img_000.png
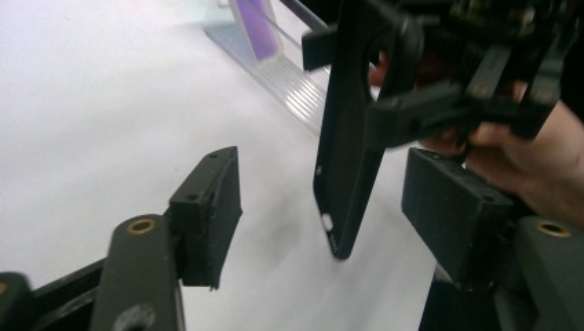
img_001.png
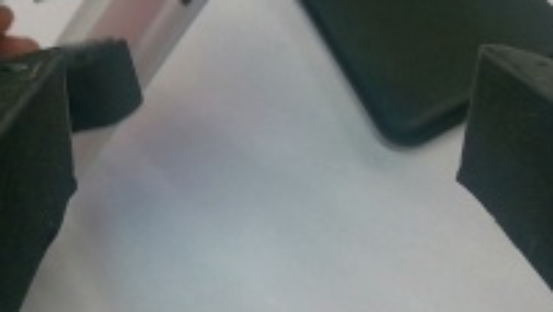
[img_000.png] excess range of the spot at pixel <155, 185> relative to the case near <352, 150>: 1.7 inches
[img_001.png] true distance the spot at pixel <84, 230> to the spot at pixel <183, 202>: 2.1 inches
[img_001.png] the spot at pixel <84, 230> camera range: 10.8 inches
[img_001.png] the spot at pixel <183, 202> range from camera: 10.2 inches
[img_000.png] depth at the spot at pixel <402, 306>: 10.9 inches
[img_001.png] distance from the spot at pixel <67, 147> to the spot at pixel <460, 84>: 6.5 inches
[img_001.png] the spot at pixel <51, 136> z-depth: 3.6 inches
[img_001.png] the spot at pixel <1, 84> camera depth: 3.4 inches
